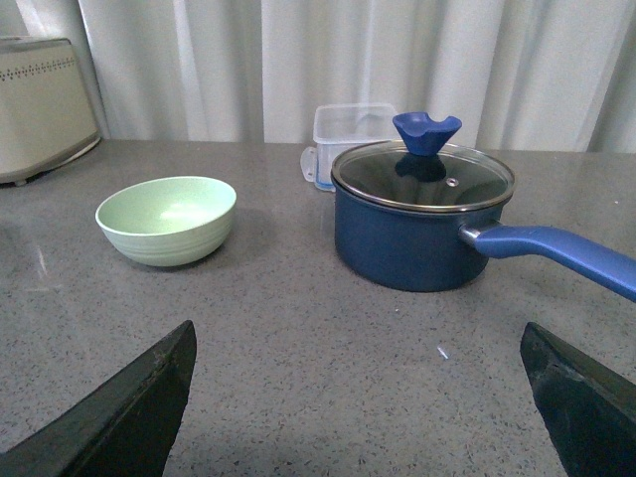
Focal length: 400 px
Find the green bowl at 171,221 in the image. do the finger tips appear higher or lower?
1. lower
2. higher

1

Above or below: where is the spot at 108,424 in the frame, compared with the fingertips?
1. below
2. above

1

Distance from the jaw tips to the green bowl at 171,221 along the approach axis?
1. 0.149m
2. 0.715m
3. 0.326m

3

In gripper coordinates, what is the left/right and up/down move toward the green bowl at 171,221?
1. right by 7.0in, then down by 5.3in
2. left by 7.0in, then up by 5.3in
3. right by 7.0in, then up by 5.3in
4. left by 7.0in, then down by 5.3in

4

